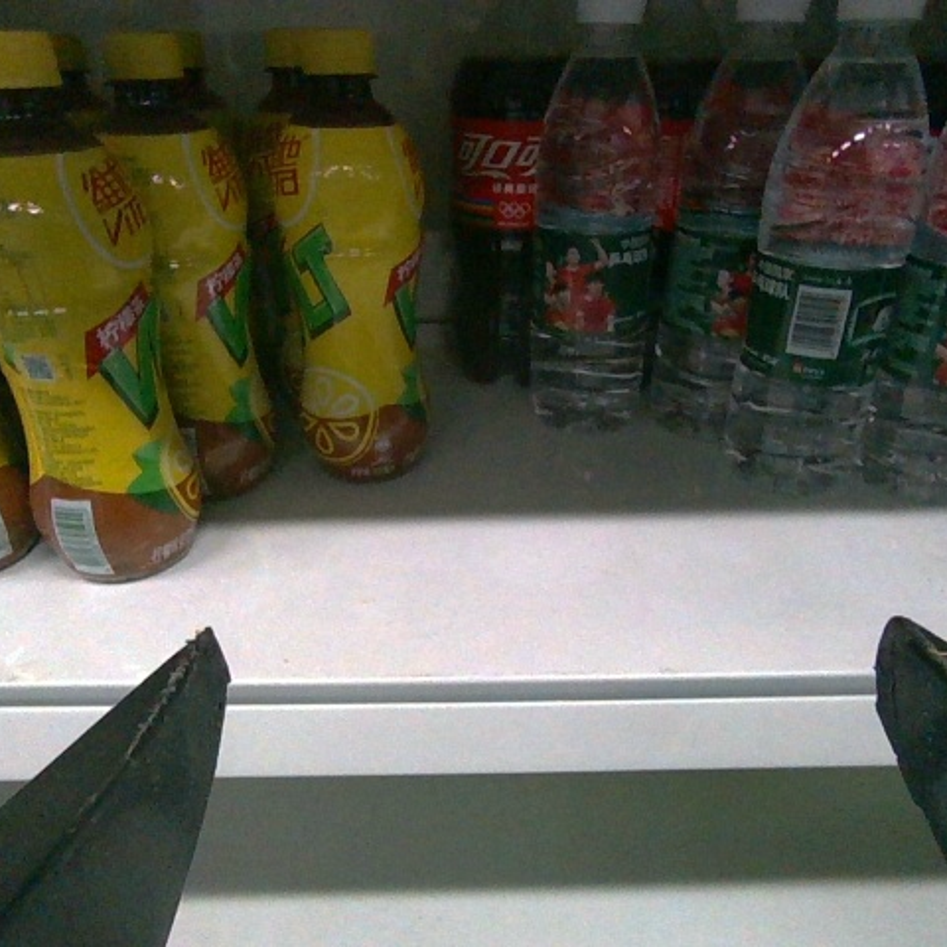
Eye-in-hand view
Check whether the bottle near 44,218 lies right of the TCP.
No.
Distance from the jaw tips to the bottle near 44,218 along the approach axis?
7.6 in.
